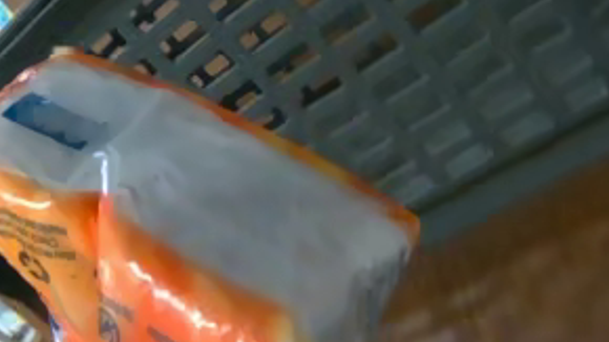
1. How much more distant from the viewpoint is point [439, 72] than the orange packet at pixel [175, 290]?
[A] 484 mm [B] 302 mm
B
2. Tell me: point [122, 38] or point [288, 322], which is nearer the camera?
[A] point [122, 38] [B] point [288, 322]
B
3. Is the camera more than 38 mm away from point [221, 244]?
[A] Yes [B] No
A
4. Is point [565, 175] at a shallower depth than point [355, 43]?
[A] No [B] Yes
A
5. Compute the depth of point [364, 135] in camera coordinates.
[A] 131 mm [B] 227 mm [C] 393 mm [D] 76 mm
C
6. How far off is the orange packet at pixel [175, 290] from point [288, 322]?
12 mm
